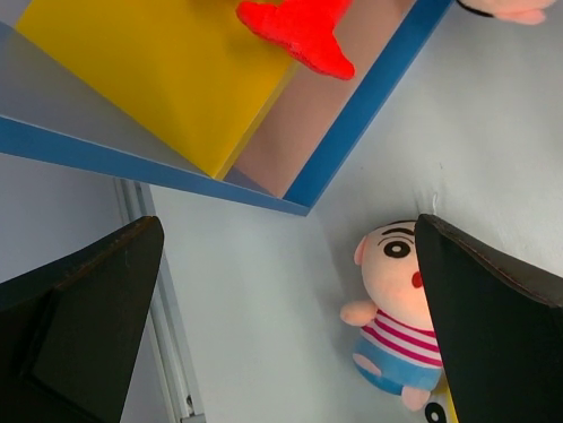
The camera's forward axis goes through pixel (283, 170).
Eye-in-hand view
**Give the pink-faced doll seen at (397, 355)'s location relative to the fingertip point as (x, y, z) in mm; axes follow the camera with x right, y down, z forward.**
[104, 152, 256]

